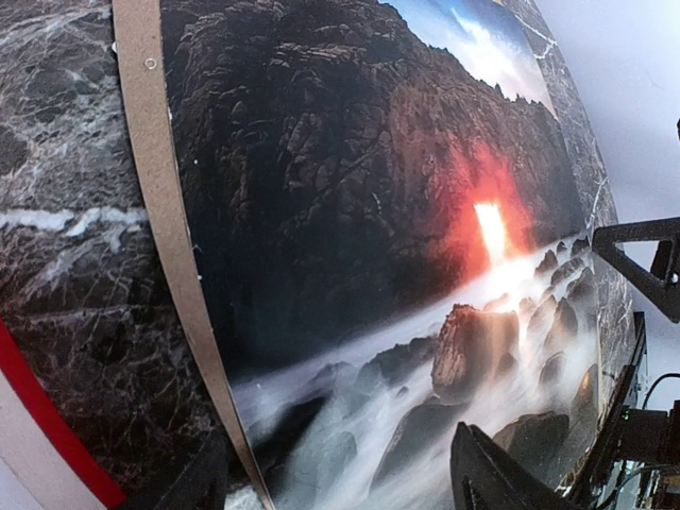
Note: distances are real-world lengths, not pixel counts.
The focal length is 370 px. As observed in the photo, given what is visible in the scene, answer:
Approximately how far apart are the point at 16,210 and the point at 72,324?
3.7cm

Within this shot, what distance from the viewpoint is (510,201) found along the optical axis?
0.193 m

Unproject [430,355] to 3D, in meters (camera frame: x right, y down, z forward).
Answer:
(0.042, 0.041, 0.144)

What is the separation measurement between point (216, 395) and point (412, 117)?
0.139m

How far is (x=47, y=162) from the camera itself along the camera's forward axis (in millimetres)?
82

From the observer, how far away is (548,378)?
8.00 inches

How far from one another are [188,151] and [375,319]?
8.6 cm

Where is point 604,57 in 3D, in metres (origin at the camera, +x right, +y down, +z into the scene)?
(0.356, -0.259, 0.333)

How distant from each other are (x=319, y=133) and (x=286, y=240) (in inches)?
1.67

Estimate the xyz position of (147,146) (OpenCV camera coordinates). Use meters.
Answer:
(-0.056, -0.034, 0.099)

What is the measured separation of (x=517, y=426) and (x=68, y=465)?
0.218 meters

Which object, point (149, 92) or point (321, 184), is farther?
point (321, 184)

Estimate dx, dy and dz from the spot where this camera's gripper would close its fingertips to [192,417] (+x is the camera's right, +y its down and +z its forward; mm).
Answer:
(-44, -5, 6)

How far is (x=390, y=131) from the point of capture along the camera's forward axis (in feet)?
0.482

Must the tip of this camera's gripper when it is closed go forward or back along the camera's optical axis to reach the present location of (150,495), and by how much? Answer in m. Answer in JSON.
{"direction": "back", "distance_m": 0.035}

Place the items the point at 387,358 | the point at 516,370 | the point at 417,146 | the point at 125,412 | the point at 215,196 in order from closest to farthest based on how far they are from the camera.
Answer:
the point at 125,412, the point at 215,196, the point at 387,358, the point at 417,146, the point at 516,370

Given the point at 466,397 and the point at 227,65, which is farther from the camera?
the point at 466,397

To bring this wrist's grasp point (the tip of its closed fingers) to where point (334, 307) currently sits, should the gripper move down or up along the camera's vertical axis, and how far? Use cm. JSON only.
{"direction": "up", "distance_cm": 3.7}

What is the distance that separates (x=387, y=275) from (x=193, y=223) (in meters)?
0.072

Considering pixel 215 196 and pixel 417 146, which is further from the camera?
pixel 417 146

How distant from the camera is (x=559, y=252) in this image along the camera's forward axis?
22.3cm

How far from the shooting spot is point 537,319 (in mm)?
197

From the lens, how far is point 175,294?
0.100 m

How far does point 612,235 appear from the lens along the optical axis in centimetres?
18.8

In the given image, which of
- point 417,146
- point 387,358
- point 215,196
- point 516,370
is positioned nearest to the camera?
point 215,196

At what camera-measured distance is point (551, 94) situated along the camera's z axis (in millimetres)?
268

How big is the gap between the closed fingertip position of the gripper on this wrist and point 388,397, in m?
0.043
